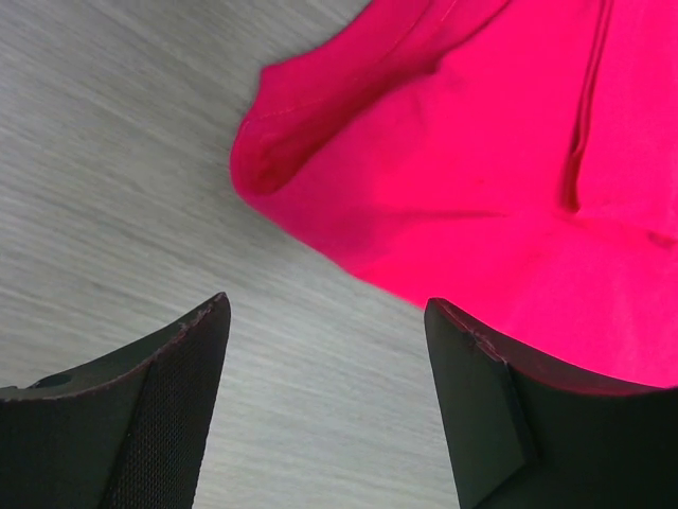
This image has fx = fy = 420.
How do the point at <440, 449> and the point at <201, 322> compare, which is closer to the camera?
The point at <201, 322>.
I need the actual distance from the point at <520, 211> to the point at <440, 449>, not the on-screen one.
15.6 centimetres.
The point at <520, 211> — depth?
21.8 centimetres.
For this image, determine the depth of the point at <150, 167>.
16.3 centimetres.
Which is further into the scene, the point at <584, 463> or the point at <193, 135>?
The point at <193, 135>.
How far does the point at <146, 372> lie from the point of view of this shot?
8.3 centimetres.
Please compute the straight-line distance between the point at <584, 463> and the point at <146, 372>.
7.9 centimetres.
